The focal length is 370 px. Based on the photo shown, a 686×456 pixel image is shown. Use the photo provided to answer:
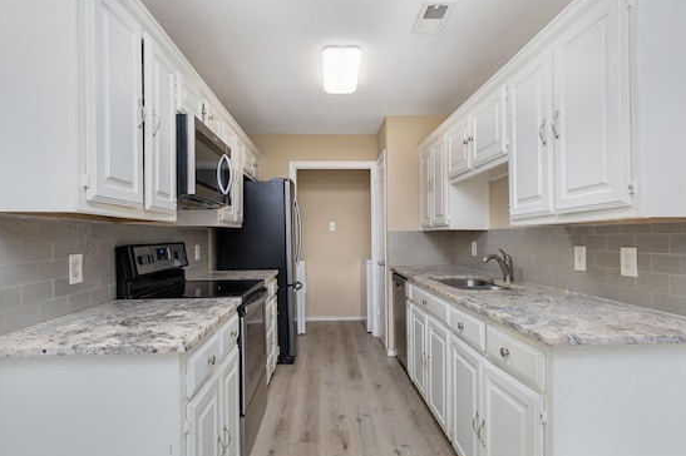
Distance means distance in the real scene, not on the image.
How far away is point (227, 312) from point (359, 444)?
3.91 ft

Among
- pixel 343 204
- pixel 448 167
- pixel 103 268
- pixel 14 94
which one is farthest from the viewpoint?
pixel 343 204

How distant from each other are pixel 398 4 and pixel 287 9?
58 cm

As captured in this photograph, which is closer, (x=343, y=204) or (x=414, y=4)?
(x=414, y=4)

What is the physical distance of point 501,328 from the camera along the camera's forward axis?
1457 mm

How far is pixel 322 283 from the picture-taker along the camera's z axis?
17.0 feet

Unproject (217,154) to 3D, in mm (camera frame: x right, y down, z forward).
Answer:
(-726, -420, 2132)

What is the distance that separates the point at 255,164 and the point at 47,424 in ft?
9.87

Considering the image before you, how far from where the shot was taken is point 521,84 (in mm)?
1874

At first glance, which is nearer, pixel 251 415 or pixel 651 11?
pixel 651 11

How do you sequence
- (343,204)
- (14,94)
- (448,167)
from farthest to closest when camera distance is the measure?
1. (343,204)
2. (448,167)
3. (14,94)

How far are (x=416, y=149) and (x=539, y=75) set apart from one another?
6.73 ft

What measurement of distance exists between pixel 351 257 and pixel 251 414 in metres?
3.35

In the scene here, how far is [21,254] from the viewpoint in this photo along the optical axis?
49.2 inches

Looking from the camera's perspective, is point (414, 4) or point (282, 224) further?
point (282, 224)

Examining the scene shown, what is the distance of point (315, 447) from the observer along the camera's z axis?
205 centimetres

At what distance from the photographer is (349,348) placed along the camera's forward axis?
385 cm

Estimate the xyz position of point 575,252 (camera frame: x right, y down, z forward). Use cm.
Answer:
(119, 13, 191)

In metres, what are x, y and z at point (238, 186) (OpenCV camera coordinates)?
(-0.85, -0.34, 2.99)

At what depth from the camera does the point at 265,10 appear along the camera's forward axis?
199 cm

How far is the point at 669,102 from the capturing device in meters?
1.20

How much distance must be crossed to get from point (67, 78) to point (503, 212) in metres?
2.60

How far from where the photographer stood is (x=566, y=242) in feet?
6.49
